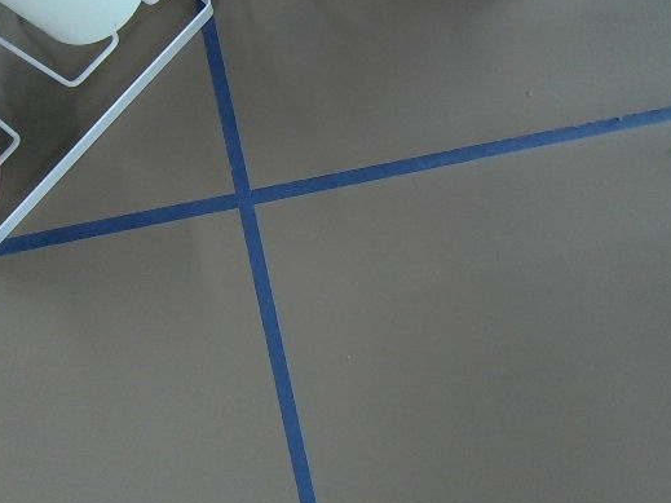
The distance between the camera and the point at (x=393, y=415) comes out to 39.3 centimetres.
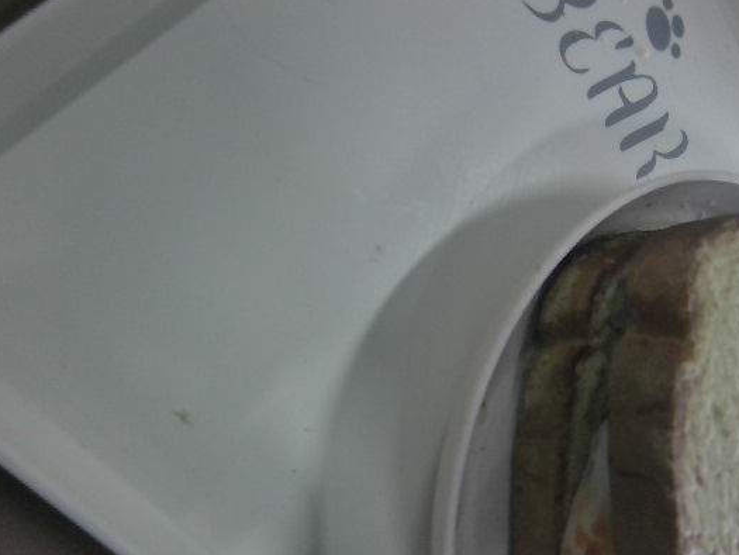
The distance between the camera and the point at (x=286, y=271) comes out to 16.3 centimetres.
